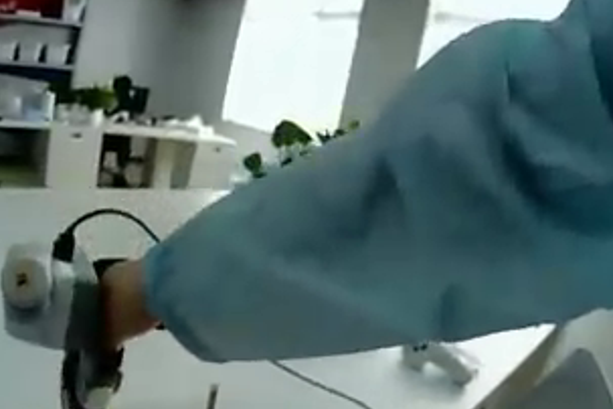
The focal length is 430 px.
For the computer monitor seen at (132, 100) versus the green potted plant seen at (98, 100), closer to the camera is the green potted plant.
